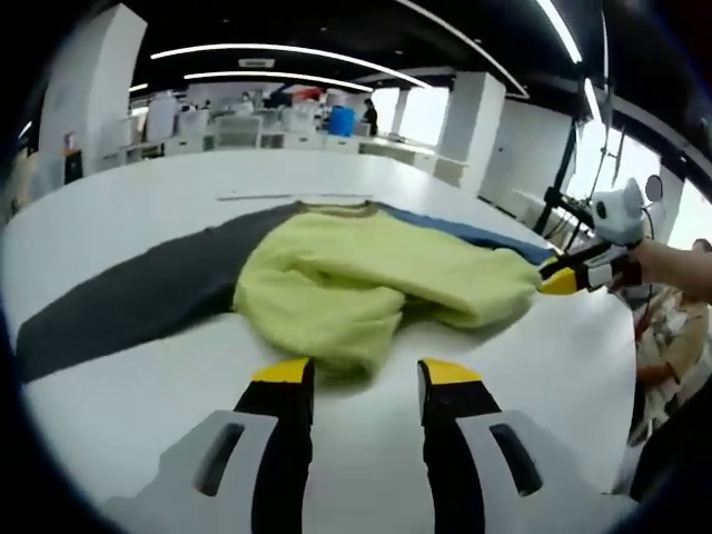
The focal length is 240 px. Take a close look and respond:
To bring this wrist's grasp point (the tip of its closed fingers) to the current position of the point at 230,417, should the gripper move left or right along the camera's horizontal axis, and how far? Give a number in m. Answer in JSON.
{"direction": "left", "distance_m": 0.042}

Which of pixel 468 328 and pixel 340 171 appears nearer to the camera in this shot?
pixel 468 328

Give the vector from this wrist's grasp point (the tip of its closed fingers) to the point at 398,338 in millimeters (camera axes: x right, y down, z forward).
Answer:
(26, 4, 39)

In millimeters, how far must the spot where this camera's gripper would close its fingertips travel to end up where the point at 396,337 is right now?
47

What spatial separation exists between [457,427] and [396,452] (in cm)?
5.9

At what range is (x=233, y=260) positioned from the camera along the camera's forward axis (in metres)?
0.20

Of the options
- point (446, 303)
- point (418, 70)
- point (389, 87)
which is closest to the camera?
point (446, 303)

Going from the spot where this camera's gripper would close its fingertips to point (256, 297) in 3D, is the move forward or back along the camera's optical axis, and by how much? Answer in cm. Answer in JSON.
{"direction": "forward", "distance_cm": 3.1}

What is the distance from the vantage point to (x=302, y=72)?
4.43 metres

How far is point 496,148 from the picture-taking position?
12.393 ft

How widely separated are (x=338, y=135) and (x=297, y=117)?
525mm

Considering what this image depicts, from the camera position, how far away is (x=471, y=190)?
12.640 feet

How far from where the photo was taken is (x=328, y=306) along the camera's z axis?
15.8 cm

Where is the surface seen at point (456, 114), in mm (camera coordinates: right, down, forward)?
(1599, -2622, 3322)

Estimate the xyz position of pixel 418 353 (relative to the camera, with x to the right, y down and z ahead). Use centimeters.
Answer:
(3.7, 6.3, 15.4)

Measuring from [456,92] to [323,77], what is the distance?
11.702ft

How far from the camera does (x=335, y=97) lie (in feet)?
15.35

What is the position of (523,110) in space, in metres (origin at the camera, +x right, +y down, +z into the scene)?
(3.024, -2.925, 3.044)

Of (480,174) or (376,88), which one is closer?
(480,174)

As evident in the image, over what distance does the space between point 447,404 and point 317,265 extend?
14.2 cm

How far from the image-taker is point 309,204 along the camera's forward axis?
349 millimetres

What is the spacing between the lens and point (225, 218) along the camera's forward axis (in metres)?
0.27

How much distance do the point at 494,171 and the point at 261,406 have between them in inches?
198.65

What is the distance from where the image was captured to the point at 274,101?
14.936 feet

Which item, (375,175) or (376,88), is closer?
(375,175)

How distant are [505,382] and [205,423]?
18.3cm

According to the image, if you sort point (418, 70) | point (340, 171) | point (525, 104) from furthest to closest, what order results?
1. point (418, 70)
2. point (525, 104)
3. point (340, 171)
